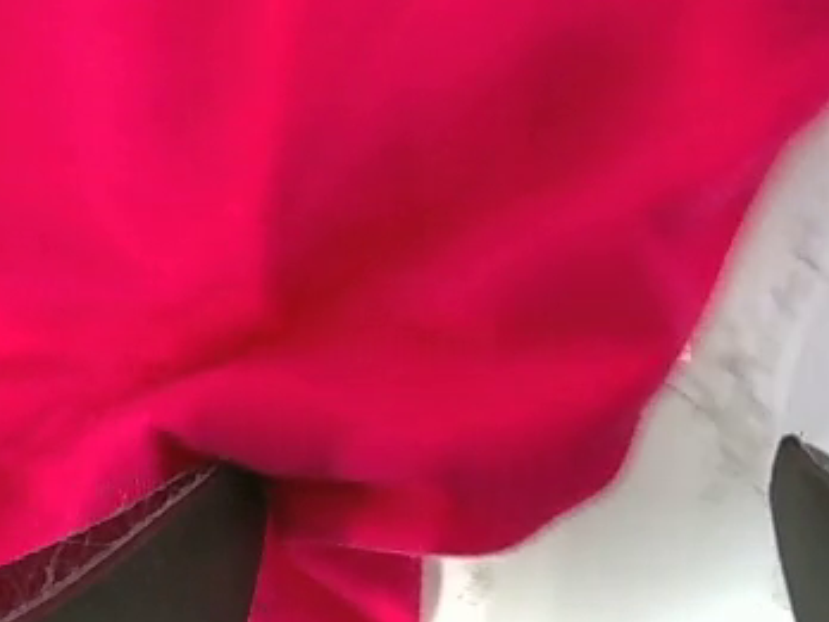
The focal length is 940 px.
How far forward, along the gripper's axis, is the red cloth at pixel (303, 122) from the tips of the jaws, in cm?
3.5 cm
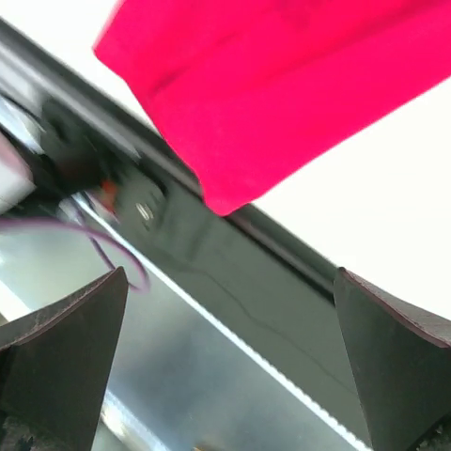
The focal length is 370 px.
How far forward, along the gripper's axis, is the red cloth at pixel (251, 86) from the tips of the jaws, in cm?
17.4 cm
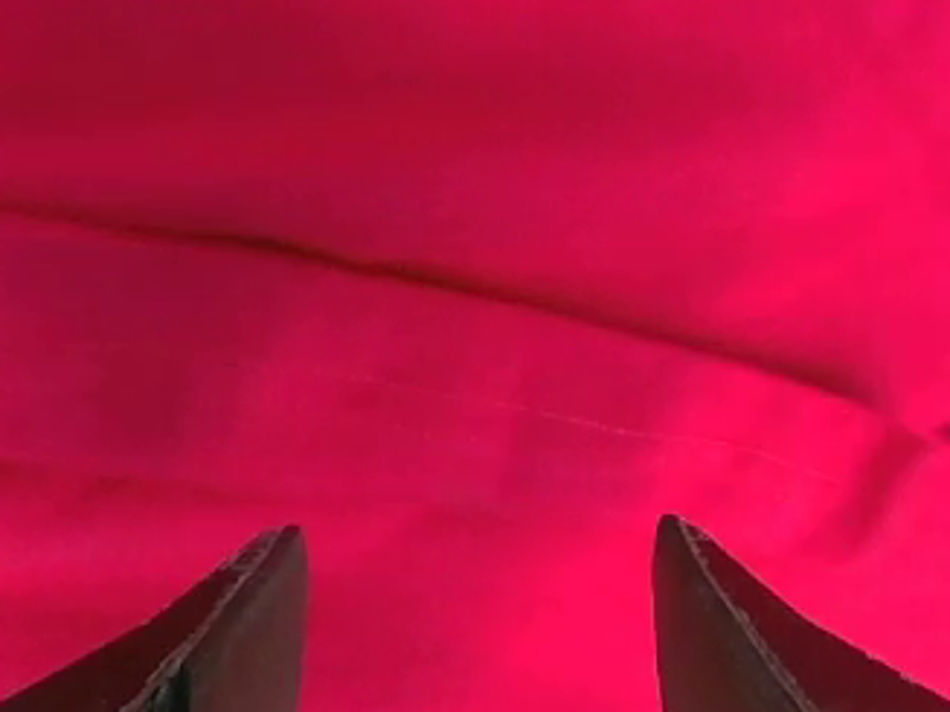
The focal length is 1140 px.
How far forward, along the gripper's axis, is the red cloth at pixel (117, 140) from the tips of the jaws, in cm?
5.9 cm
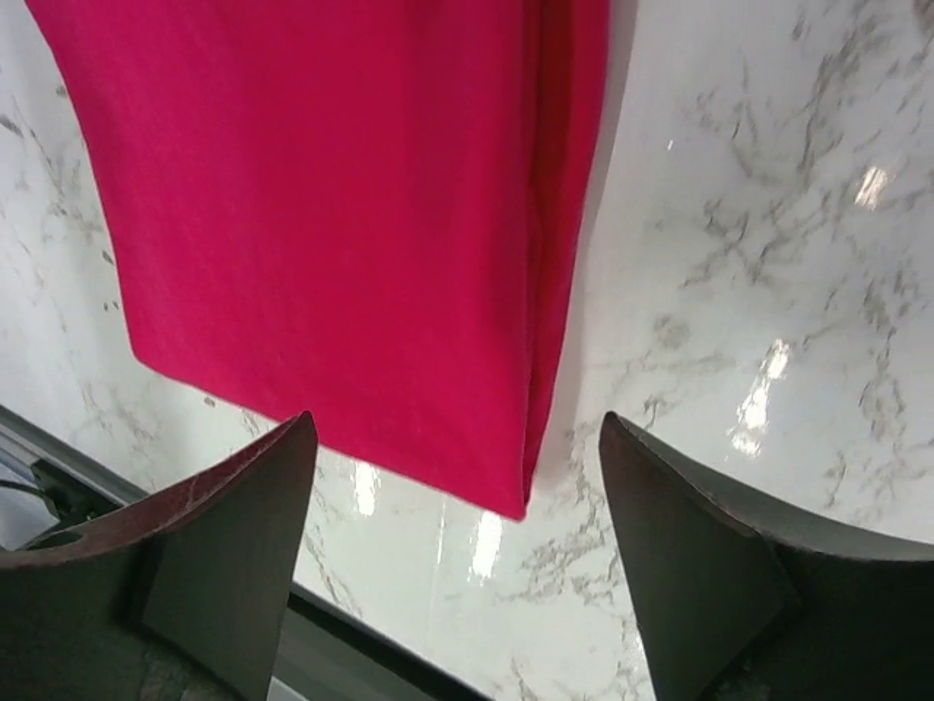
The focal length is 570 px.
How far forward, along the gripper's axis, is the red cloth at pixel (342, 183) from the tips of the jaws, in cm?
9.9 cm
